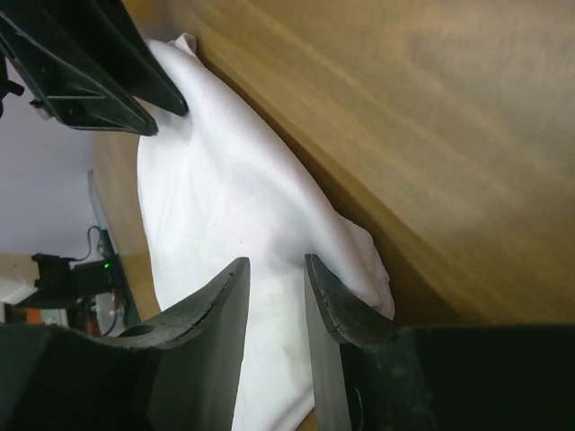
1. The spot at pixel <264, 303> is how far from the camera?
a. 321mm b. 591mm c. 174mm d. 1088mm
c. 174mm
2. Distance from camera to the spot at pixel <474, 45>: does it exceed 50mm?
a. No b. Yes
b. Yes
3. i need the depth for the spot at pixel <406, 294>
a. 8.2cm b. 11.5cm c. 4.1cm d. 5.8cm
b. 11.5cm
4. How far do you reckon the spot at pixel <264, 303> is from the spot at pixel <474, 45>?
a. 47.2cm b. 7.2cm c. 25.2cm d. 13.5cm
d. 13.5cm
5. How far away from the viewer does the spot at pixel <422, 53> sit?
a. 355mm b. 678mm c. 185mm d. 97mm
d. 97mm
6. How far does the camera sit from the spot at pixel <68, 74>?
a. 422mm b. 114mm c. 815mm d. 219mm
d. 219mm
